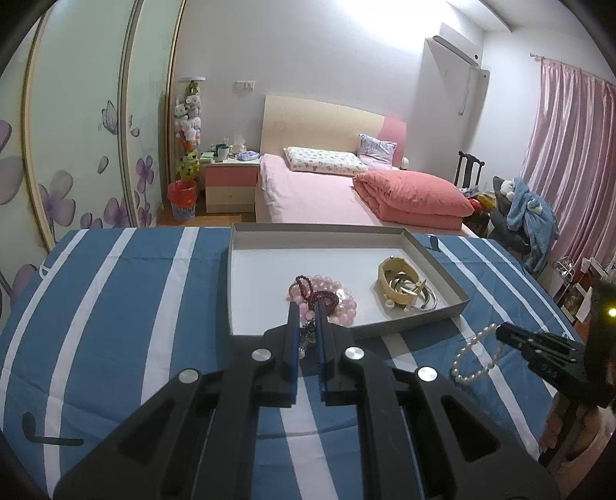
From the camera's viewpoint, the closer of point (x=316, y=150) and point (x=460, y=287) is point (x=460, y=287).
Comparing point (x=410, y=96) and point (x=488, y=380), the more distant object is point (x=410, y=96).
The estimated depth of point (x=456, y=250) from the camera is 0.48 metres.
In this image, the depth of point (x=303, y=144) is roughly 2.00 metres.
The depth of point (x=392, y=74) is 1.78 metres.
